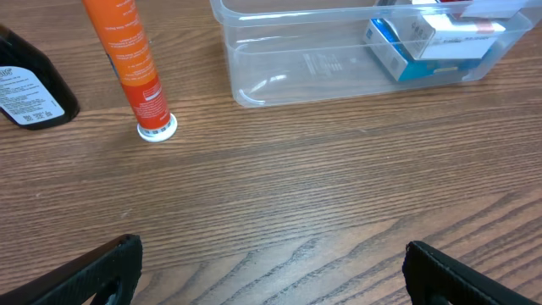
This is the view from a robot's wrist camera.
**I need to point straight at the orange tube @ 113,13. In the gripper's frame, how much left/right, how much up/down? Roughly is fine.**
left: 0.09 m; up: 0.08 m

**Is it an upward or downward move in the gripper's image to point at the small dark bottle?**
up

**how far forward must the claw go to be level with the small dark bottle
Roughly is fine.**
0.15 m

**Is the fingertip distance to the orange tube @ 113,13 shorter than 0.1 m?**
no

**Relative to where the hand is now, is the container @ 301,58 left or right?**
right

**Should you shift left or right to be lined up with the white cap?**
left

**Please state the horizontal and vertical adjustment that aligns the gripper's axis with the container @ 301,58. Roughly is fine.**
right: 0.03 m; up: 0.04 m

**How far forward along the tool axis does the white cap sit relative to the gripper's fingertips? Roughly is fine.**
0.15 m

